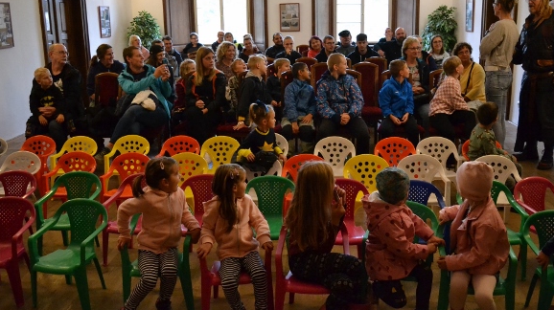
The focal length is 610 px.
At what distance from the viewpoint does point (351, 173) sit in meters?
4.31

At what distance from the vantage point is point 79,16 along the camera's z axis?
10757mm

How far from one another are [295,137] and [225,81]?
3.31 feet

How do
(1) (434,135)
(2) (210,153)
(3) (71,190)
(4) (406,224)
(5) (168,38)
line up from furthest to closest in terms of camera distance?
(5) (168,38), (1) (434,135), (2) (210,153), (3) (71,190), (4) (406,224)

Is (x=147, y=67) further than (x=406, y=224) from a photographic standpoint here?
Yes

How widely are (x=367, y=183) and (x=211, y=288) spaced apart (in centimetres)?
147

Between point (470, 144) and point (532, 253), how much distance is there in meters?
1.08

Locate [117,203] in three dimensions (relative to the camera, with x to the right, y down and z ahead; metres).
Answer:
(-1.13, 0.34, 4.30)

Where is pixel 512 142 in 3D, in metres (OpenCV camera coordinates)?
(2.94, -0.16, 7.53)

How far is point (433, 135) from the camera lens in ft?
20.0

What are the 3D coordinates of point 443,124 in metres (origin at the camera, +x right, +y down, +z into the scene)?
(1.67, -0.30, 6.04)

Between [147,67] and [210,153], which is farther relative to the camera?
[147,67]

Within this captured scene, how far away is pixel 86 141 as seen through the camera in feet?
17.2

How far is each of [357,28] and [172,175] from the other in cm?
1106

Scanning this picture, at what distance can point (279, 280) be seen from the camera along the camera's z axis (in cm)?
298

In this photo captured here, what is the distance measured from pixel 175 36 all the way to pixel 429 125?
8663 millimetres

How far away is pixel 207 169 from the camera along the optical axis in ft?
14.5

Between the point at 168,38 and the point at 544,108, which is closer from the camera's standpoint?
the point at 544,108

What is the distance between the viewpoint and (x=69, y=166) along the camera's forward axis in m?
4.79

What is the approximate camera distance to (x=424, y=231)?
3.05 metres

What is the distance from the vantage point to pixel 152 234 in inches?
128

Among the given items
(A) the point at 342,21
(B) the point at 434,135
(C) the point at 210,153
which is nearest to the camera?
(C) the point at 210,153

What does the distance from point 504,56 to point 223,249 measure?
459 centimetres
